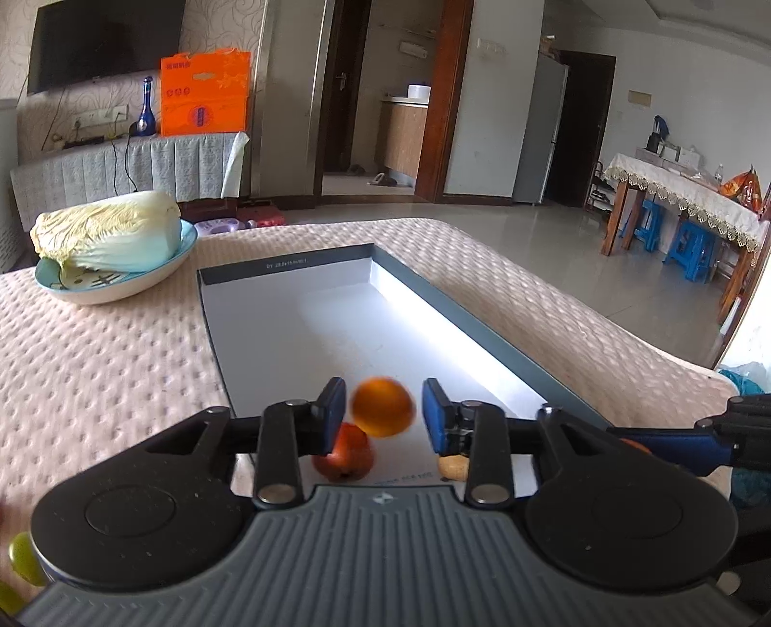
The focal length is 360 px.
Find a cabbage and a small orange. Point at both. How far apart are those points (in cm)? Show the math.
Cabbage: at (132, 231), depth ≈ 28.1 cm
Small orange: at (381, 405), depth ≈ 14.3 cm
Difference across the image ≈ 26.6 cm
Depth difference = 28.1 − 14.3 = 13.8 cm
Straight-line distance = √(difference across the image² + depth difference²) = √(26.6² + 13.8²) = 30.0 cm
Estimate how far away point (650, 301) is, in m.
1.751
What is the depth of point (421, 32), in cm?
290.3
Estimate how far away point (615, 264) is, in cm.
219.8
